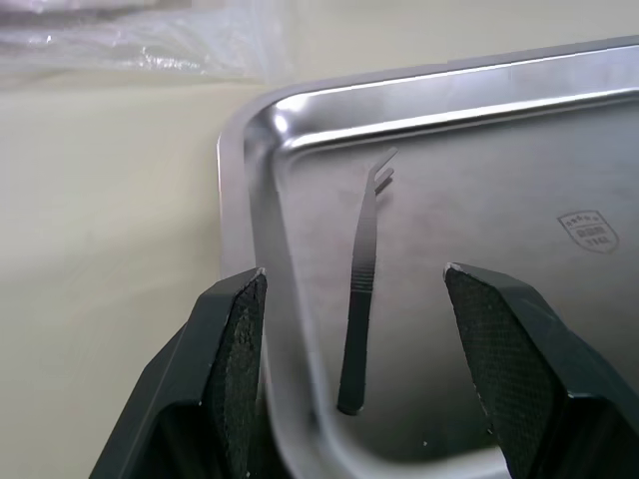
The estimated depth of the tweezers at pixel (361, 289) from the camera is 0.160 meters.
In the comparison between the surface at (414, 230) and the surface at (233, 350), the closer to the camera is the surface at (233, 350).
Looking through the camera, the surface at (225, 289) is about 0.078 meters away.
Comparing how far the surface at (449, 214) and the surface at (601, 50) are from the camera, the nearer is the surface at (449, 214).
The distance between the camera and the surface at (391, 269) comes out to 0.166 meters.
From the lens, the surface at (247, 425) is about 0.071 meters away.
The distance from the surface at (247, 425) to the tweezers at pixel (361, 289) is 0.094 meters.
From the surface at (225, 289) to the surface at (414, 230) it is 0.119 meters.
